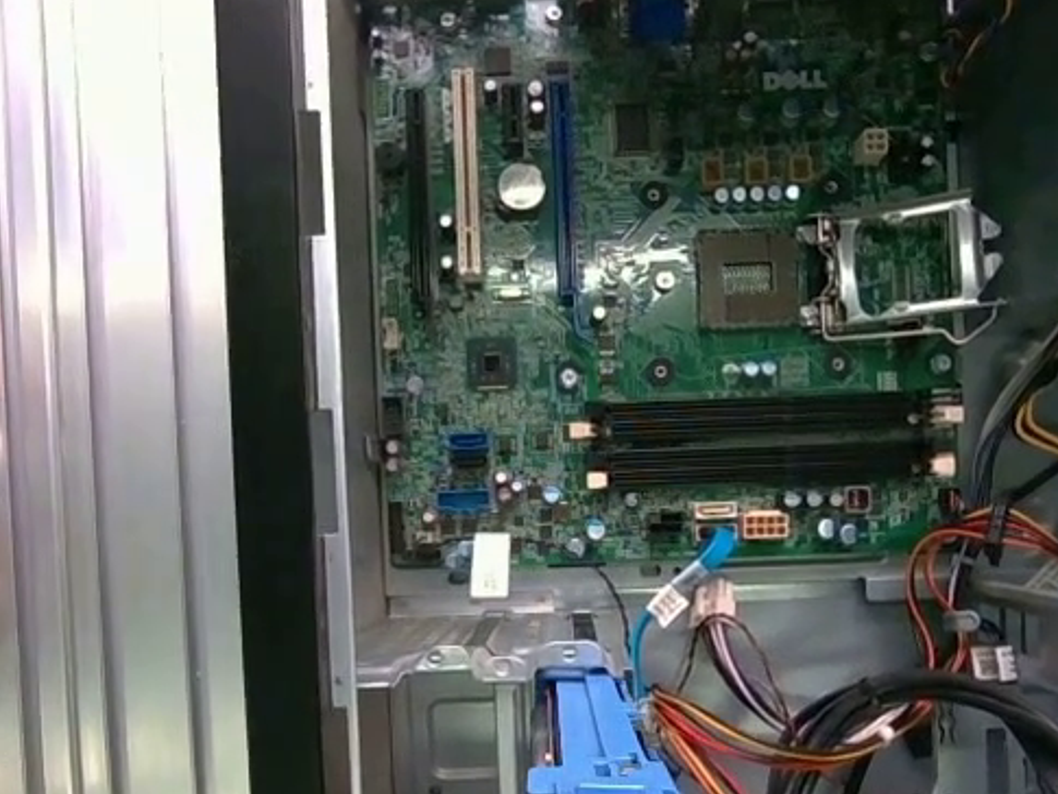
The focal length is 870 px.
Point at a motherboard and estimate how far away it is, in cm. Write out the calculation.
Location: (620, 173)
Opposite edges: (378, 280), (954, 264)
Size in the image = sqrt((954 - 378)**2 + (280 - 264)**2) = 576 px
True size ~ 24.1 cm
Distance from the camera = focal length * true size / size in the image = 870 * 24.1 / 576 = 36.4 cm
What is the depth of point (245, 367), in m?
0.213
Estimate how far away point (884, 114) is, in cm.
36.0
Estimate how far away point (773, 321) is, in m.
0.363
